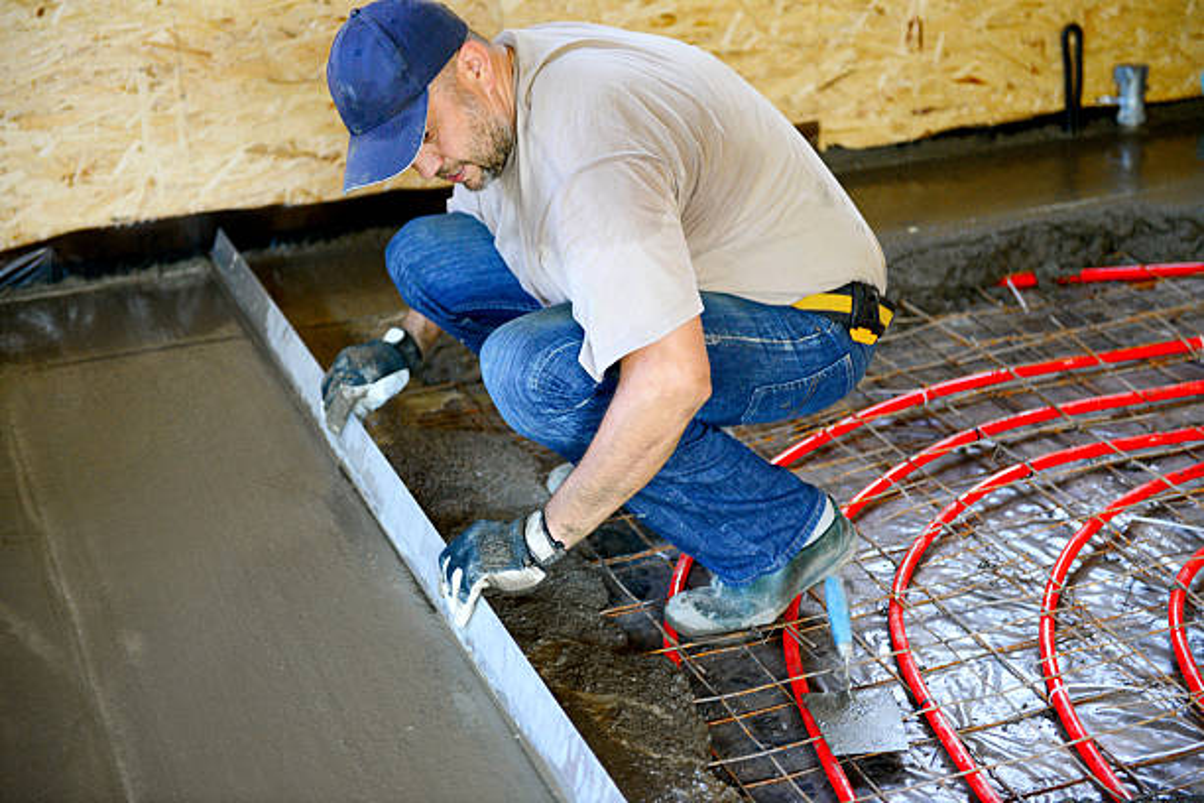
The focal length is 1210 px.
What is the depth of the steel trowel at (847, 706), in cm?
212.5
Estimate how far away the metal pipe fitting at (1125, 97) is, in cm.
475.8
